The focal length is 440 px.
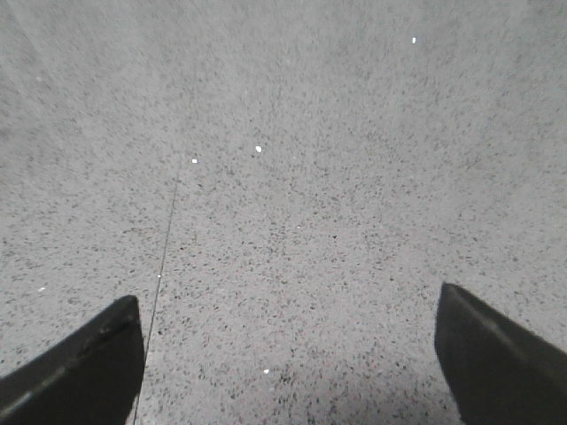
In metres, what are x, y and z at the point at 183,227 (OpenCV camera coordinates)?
(-0.071, 0.018, 0.322)

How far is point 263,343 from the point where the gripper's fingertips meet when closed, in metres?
0.161

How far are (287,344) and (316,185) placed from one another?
4.95 inches

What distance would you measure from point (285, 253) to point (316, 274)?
26mm

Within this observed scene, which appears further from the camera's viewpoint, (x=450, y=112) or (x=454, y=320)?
(x=450, y=112)

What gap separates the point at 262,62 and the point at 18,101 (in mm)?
236

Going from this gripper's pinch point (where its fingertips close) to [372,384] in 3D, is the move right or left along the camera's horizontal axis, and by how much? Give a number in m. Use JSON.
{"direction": "right", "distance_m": 0.049}

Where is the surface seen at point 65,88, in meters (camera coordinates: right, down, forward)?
(-0.208, -0.110, 0.425)

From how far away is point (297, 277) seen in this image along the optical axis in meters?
0.293

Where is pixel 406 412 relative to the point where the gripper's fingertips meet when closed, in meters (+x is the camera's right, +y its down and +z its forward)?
(0.066, 0.083, 0.125)

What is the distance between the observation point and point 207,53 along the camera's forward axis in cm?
45.0

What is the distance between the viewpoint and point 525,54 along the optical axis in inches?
16.64

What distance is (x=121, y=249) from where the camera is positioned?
0.313 metres

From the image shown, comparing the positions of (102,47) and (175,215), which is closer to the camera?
(175,215)

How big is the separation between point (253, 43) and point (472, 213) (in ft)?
0.909

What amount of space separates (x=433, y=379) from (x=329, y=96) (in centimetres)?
25.3

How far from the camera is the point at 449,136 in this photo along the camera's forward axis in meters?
0.363

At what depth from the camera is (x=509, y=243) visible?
0.301 meters

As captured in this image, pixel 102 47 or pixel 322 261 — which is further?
pixel 102 47

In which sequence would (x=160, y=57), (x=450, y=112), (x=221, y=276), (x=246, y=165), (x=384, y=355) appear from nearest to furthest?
(x=384, y=355), (x=221, y=276), (x=246, y=165), (x=450, y=112), (x=160, y=57)

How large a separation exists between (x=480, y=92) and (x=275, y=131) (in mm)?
188

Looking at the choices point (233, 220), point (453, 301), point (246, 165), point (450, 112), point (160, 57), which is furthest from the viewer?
point (160, 57)

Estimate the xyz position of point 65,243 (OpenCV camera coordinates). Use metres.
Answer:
(-0.156, 0.030, 0.318)

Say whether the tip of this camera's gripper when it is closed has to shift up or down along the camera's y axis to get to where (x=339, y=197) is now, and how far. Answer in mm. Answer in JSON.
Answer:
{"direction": "up", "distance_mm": 35}

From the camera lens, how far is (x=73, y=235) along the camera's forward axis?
0.322 meters

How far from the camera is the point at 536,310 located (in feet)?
0.893

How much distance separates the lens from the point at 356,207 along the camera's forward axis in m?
0.324
